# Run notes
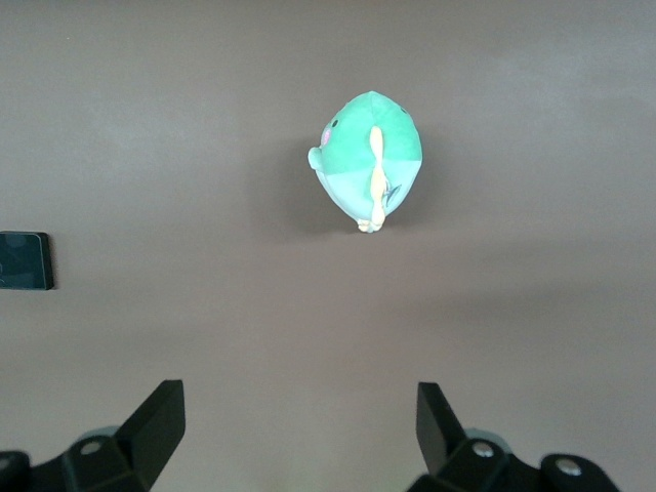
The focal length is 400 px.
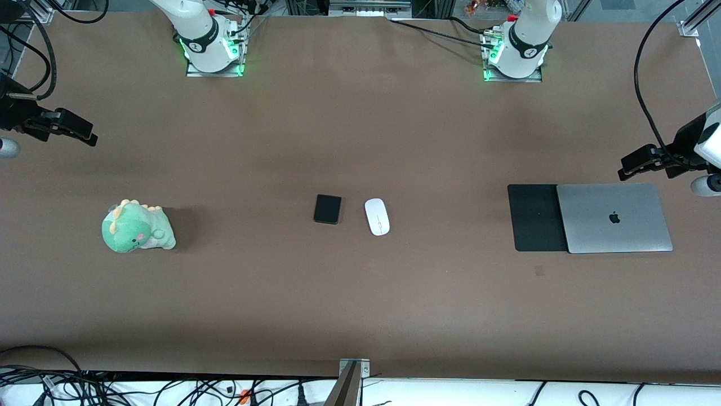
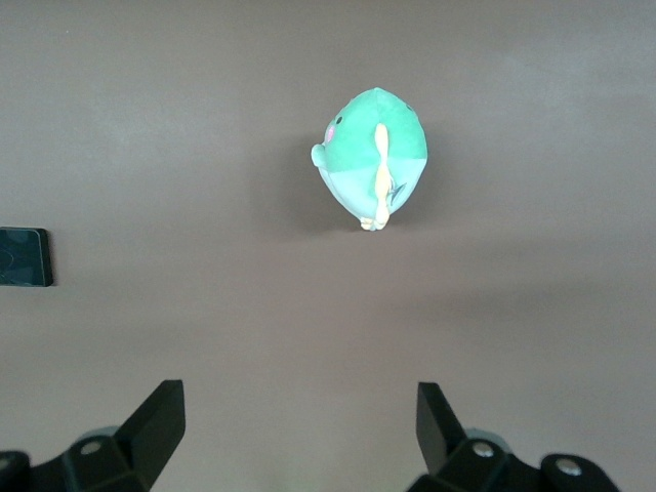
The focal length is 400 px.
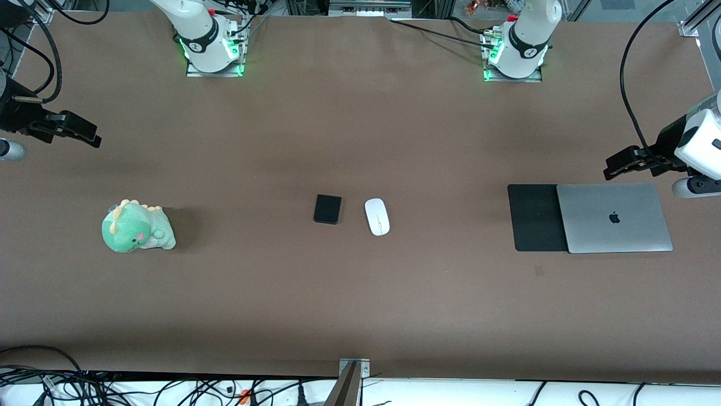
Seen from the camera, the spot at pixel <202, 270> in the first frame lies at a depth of 22.8 inches.
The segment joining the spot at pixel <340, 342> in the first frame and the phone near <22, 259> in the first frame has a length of 18.7 inches.
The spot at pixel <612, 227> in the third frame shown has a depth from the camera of 22.0 inches.
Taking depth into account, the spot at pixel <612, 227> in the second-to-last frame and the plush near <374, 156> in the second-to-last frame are 16.2 inches apart.
